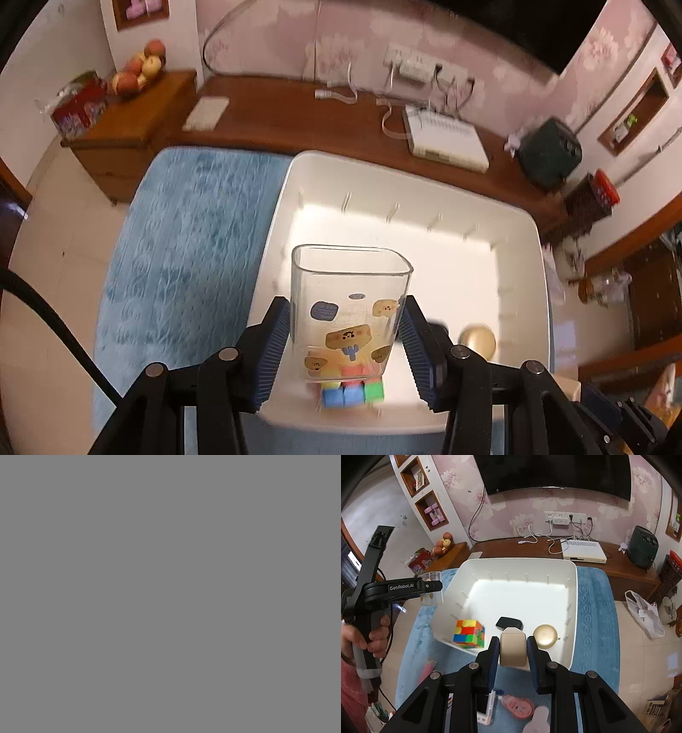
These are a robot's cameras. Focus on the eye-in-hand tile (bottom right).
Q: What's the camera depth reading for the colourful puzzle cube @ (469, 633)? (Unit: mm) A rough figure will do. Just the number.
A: 266
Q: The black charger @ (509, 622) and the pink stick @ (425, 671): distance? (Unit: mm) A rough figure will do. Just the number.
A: 272
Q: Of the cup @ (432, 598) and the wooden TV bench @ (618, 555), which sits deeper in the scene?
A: wooden TV bench
